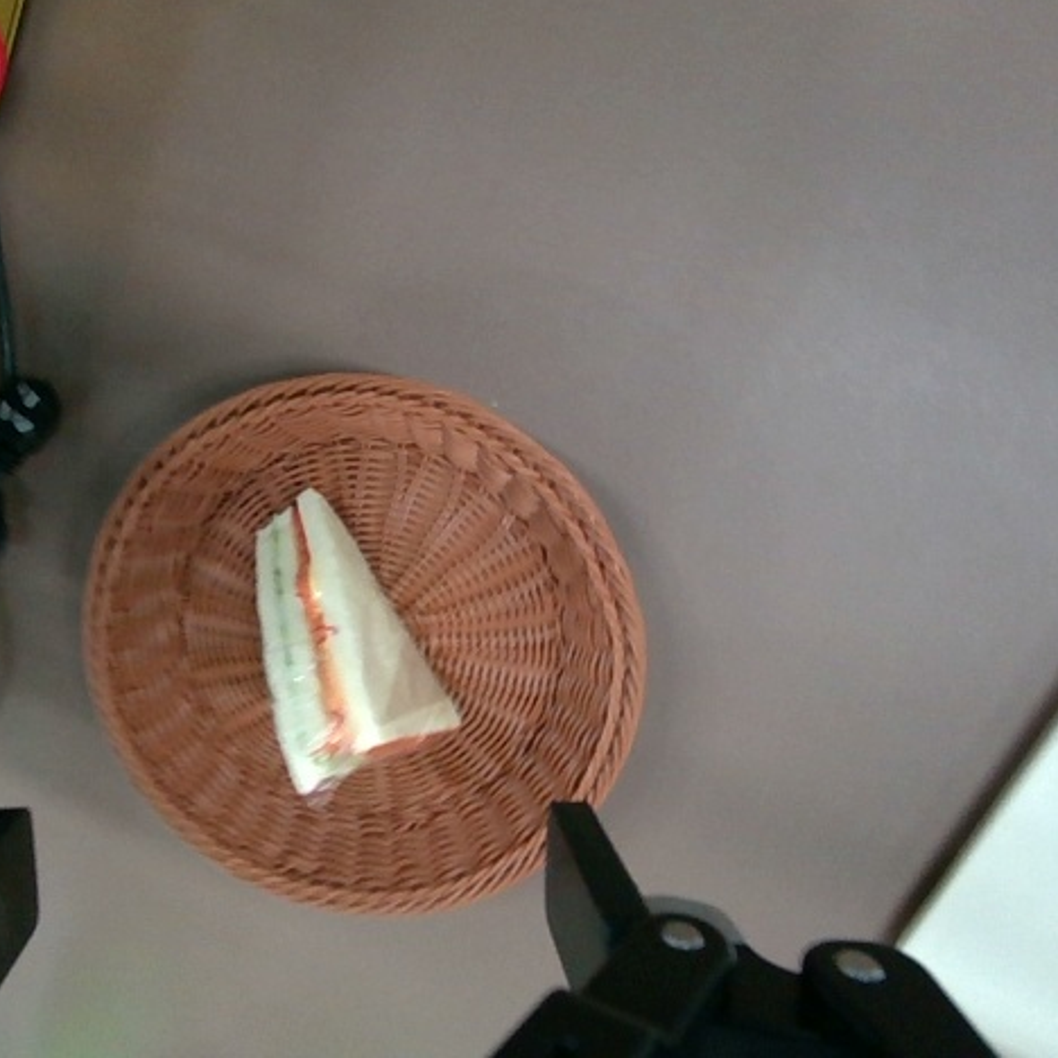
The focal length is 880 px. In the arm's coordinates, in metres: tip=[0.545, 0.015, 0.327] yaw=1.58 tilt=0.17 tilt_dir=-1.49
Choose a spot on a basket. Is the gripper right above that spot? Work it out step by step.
Basket: pixel (557, 539)
Where the gripper would land: (475, 521)
Gap right in the picture ≈ 0.043 m
Gap up in the picture ≈ -0.005 m
Picture right, in the arm's axes = (cos(yaw), sin(yaw)) = (cos(1.58), sin(1.58)) = (-0.009, 1.000)
Picture up, in the arm's axes = (-sin(yaw), cos(yaw)) = (-1.000, -0.009)
Move = gap right * picture right + gap up * picture up = 0.043 * (-0.009, 1.000) + (-0.005) * (-1.000, -0.009) = (0.005, 0.043) m
Goal = tip + move = (0.545, 0.015) + (0.005, 0.043) = (0.550, 0.058) m
Length of the move = sqrt(0.005^2 + 0.043^2) = 0.043 m
Lined up (within 0.02 m)? 0.043 >= 0.02, so no
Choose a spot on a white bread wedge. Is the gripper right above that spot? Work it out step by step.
White bread wedge: pixel (337, 652)
Where the gripper would land: (475, 521)
Gap right in the picture ≈ -0.057 m
Gap up in the picture ≈ -0.049 m
Picture right, in the arm's axes = (cos(yaw), sin(yaw)) = (cos(1.58), sin(1.58)) = (-0.009, 1.000)
Picture up, in the arm's axes = (-sin(yaw), cos(yaw)) = (-1.000, -0.009)
Move = gap right * picture right + gap up * picture up = -0.057 * (-0.009, 1.000) + (-0.049) * (-1.000, -0.009) = (0.050, -0.057) m
Goal = tip + move = (0.545, 0.015) + (0.050, -0.057) = (0.595, -0.042) m
Length of the move = sqrt(0.050^2 + (-0.057)^2) = 0.076 m
Lined up (within 0.02 m)? 0.076 >= 0.02, so no
